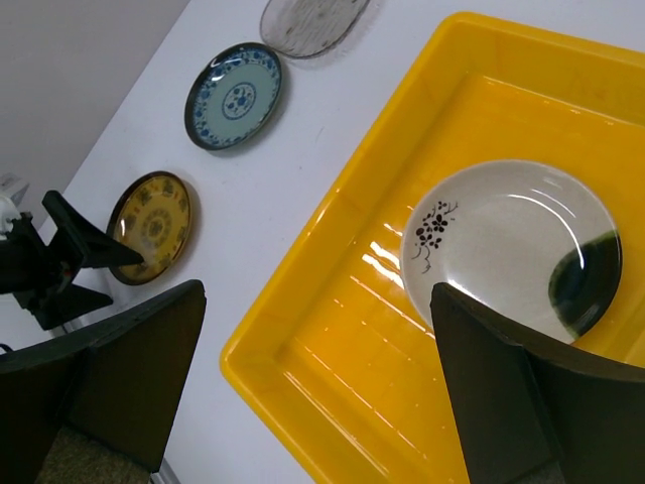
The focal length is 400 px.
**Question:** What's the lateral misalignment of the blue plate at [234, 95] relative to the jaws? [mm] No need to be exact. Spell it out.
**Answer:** Left one hundred twenty-two millimetres

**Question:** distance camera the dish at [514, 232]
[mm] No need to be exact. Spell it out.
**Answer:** Three hundred nine millimetres

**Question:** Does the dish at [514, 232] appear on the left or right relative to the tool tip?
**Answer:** Right

